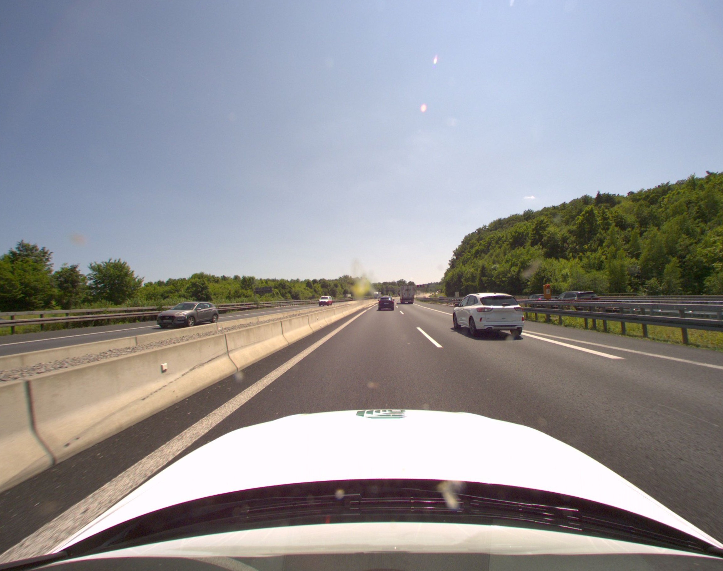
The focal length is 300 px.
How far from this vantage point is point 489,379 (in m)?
5.35

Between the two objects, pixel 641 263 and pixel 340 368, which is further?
pixel 641 263

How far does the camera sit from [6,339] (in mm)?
14347

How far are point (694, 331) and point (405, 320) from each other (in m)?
13.1

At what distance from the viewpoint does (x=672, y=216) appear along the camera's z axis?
6379 cm

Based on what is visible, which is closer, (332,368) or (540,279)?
(332,368)

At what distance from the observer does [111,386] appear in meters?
3.79

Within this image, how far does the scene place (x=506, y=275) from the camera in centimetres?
7085

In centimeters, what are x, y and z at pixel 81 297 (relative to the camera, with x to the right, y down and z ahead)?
(-3928, 183, 4477)

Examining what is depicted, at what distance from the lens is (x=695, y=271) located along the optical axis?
53733 mm

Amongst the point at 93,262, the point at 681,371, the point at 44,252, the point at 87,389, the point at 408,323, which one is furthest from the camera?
the point at 93,262

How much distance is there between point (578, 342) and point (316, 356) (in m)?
8.21

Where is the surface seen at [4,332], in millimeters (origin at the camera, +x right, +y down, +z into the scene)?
(-19019, 2491, 17164)

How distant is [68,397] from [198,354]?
224 cm

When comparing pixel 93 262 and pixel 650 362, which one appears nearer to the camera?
pixel 650 362

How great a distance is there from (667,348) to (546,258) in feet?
222

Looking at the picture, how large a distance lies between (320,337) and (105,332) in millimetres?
13022

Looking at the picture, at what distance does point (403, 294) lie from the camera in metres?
60.8

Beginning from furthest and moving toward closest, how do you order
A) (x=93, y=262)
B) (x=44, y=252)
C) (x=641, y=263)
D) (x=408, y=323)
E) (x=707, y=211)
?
(x=707, y=211) → (x=641, y=263) → (x=93, y=262) → (x=44, y=252) → (x=408, y=323)

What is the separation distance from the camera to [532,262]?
6816 cm

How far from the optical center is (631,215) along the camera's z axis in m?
68.4

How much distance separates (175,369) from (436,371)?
4.56 m

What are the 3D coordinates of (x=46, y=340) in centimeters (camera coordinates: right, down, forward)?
(-1365, 237, 1386)
